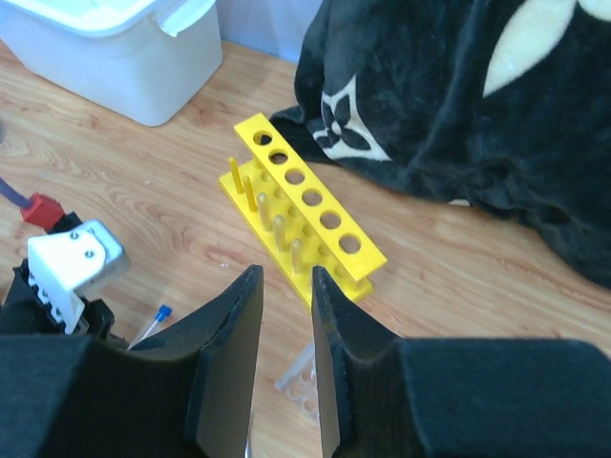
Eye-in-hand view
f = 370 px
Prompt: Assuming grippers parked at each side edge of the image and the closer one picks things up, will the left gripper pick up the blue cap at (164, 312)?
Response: yes

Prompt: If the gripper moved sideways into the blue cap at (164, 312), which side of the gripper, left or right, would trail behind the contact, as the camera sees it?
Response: right

